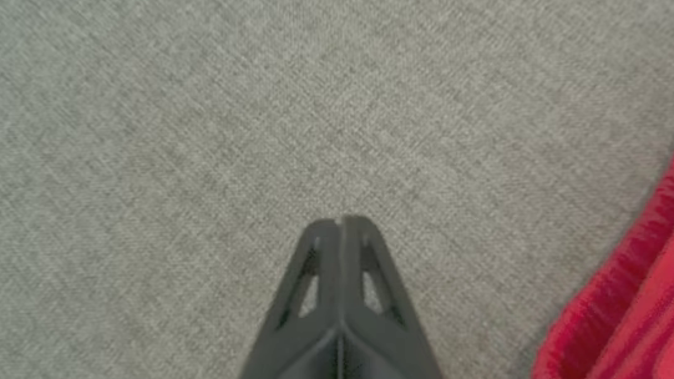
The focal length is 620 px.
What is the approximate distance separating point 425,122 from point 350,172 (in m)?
0.022

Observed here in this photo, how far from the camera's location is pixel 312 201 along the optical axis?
0.149 metres

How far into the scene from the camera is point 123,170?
0.156 meters

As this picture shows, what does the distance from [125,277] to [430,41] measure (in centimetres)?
9.6

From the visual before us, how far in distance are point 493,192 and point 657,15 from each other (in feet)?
0.197

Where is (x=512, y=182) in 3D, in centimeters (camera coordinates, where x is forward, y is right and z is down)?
(14.5, 4.1, -0.2)

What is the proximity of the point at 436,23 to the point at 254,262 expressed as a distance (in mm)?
75

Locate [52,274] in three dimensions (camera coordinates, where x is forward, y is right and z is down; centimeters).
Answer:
(15.4, -7.2, 2.2)

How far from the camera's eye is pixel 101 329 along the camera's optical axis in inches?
5.88

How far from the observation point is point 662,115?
0.476 feet

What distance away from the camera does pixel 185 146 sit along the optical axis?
155 millimetres

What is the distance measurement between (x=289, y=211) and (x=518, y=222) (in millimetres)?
53

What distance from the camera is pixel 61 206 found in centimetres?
15.7

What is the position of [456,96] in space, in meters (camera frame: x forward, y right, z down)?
(0.151, 0.029, -0.023)

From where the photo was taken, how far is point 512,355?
136 mm

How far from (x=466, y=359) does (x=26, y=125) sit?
127mm

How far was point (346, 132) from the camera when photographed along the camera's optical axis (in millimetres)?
151

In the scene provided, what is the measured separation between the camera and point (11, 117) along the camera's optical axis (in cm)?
16.3
